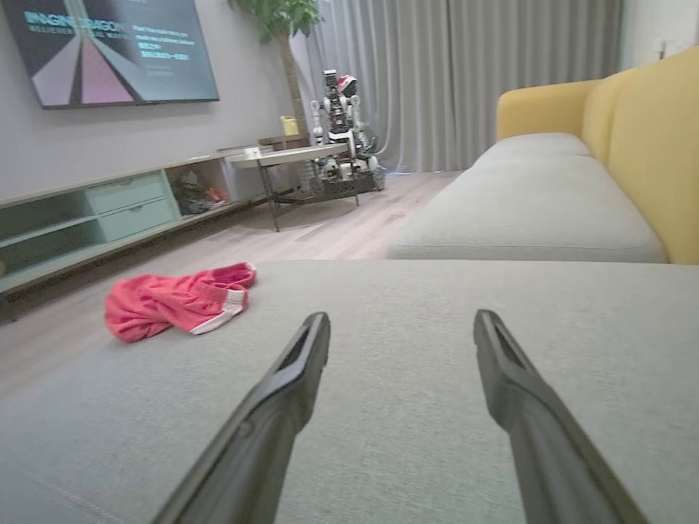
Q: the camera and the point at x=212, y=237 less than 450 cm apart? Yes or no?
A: Yes
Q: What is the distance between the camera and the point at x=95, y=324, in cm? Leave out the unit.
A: 163.1
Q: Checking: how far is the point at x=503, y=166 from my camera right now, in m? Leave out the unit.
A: 1.326
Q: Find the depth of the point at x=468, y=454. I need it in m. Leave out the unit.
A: 0.242
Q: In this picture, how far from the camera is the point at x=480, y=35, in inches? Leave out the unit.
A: 132.4
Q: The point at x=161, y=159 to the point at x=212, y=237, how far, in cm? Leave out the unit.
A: 66.6
